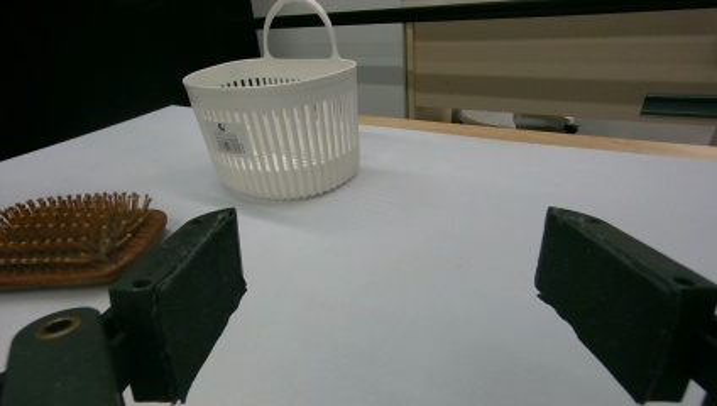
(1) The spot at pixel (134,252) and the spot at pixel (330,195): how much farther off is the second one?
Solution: Depth difference is 8 centimeters.
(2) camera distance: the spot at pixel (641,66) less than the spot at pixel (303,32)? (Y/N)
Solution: Y.
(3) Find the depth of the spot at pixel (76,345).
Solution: Looks like 6 centimeters.
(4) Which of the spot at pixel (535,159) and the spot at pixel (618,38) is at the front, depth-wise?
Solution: Looks like the spot at pixel (535,159).
